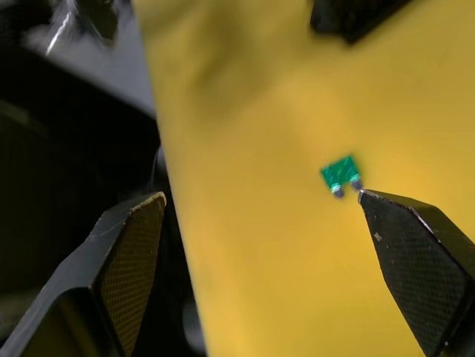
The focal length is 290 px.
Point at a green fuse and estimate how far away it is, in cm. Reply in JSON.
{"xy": [342, 172], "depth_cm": 14.8}
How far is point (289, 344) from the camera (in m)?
0.144
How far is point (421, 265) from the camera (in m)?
0.070
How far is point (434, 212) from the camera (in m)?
0.073
